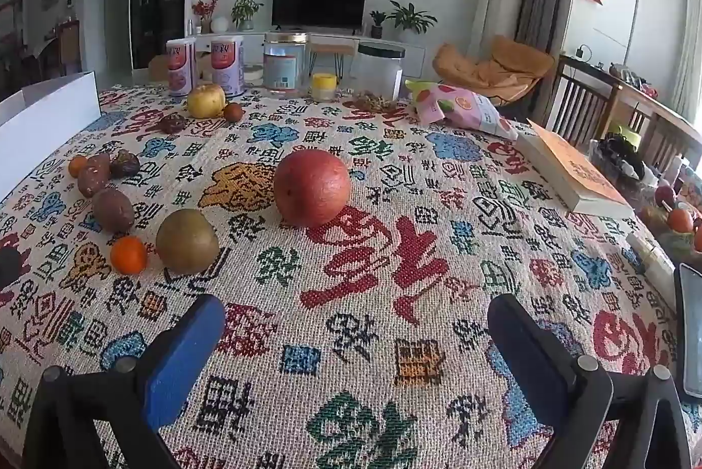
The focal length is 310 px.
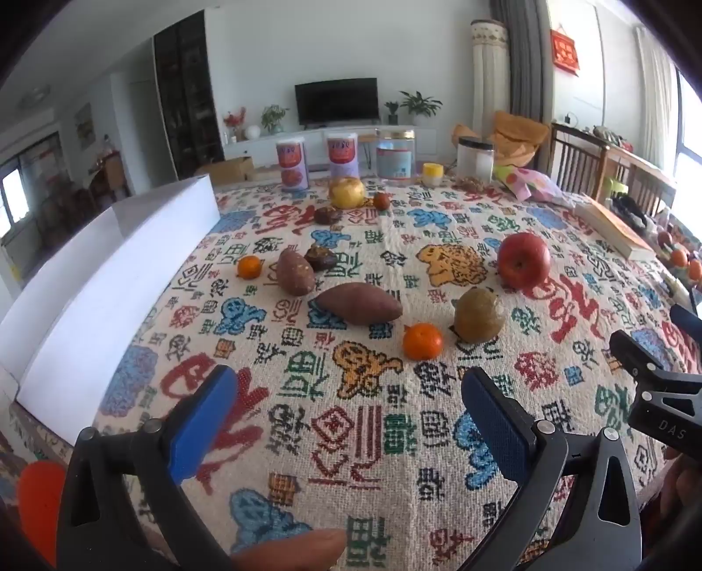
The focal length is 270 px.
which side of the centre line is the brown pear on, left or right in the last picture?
right

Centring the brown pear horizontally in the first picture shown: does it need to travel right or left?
right

